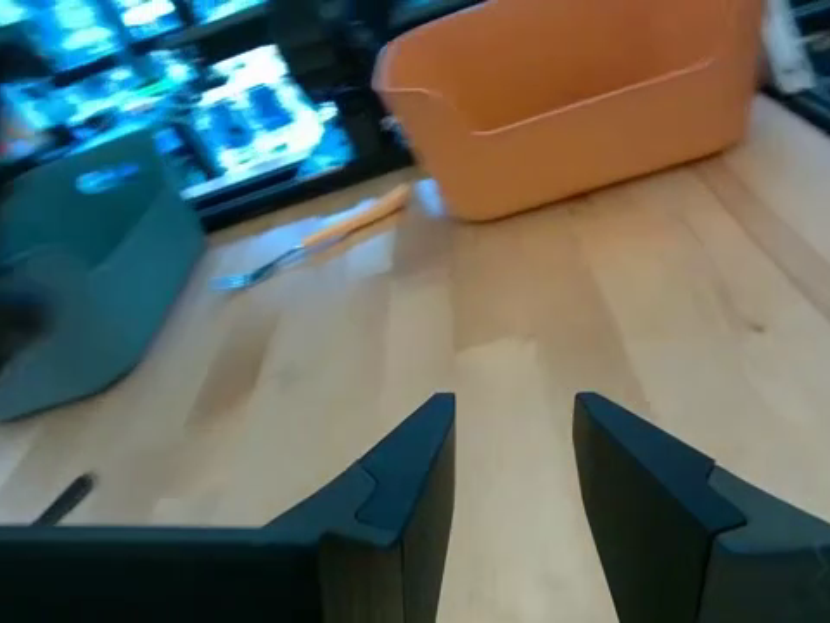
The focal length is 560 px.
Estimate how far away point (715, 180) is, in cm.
39.1
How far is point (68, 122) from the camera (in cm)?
188.6
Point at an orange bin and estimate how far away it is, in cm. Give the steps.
Position in the image: (531, 132)
Edges: (407, 136), (759, 29)
Size in pixels = √((759 - 407)² + (136 - 29)²) = 368 px
Physical size ≈ 24.1 cm
Depth = focal length × physical size / size in pixels = 560 × 24.1 / 368 = 36.7 cm
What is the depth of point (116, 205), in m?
0.588
